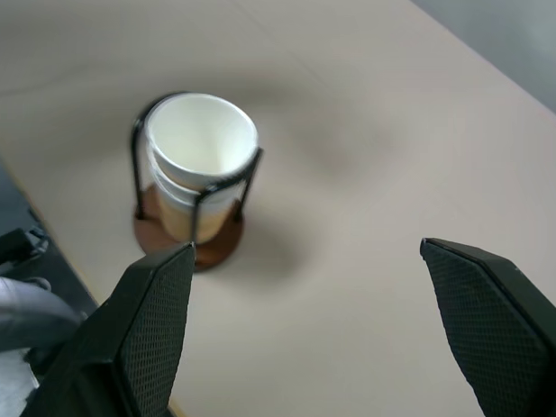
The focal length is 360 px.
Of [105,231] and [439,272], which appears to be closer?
[439,272]

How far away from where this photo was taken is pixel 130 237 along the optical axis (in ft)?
1.06

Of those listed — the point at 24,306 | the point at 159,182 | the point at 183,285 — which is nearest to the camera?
the point at 183,285

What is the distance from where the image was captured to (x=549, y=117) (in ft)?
2.21

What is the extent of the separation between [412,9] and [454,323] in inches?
31.48

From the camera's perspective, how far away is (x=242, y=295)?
1.051ft

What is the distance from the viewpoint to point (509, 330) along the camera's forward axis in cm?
6.8

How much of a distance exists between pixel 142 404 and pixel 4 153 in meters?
0.37

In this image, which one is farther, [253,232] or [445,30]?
[445,30]

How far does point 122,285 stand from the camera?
2.88 inches

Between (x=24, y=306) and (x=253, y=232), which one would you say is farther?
(x=24, y=306)

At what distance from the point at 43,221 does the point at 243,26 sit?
38.7cm

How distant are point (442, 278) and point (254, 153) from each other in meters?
0.17

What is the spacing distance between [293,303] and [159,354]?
0.27 m

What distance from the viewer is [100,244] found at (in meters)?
0.31

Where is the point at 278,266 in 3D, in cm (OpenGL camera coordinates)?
(0.1, -5.6, -34.6)

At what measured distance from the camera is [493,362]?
0.07 meters

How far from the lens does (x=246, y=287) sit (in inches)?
12.81

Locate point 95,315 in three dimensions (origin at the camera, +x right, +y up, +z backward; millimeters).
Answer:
(-34, -20, -65)

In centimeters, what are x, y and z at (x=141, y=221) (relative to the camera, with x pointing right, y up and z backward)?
(-12.6, -1.2, -32.9)

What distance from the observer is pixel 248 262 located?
33.8 cm

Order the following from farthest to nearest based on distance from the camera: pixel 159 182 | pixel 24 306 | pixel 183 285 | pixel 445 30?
pixel 445 30 → pixel 24 306 → pixel 159 182 → pixel 183 285

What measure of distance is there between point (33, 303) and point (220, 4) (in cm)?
51.8
